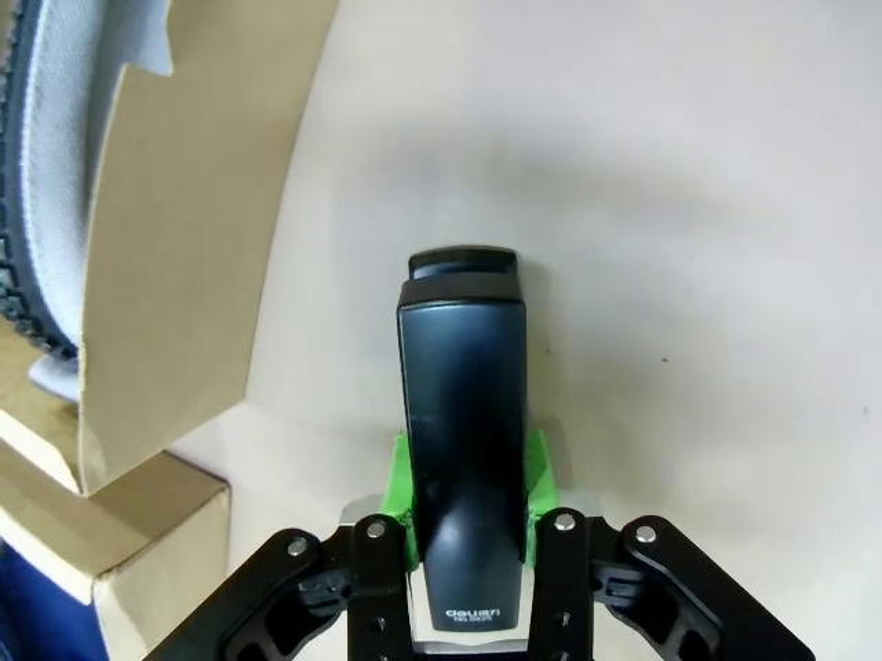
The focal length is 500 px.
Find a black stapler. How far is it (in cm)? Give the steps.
Location: (463, 401)
Opposite edges: (408, 439), (523, 438)
Span in the image = sqrt((523 - 408)^2 + (439 - 438)^2) = 115 px
True span: about 2.6 cm
Depth = focal length * true span / span in the image = 500 * 2.6 / 115 = 11.3 cm
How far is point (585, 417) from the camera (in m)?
0.16
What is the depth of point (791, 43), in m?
0.12
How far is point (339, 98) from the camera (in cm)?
15.4
